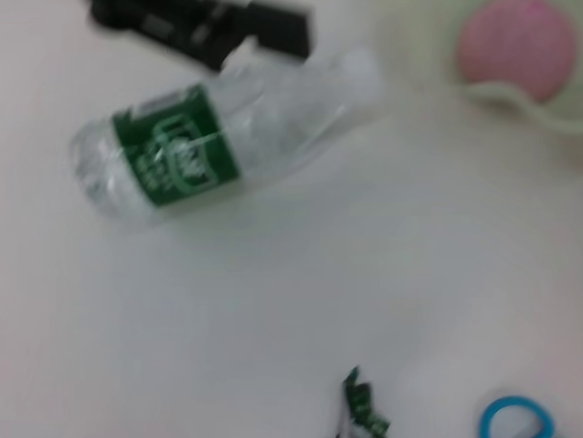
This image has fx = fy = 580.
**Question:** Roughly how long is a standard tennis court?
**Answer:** About 24 metres (78 feet)

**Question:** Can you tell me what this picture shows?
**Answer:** A blurry view of a white surface with a clear plastic bottle lying on its side, a round pink object in a pale green container, a blue ring, a small green and white item, and a black object at the top.

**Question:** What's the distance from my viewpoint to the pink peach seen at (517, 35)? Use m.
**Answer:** 0.318

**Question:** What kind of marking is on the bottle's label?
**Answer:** White lettering and a white-outlined emblem

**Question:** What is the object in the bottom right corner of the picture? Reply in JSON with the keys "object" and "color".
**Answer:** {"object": "ring", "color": "blue"}

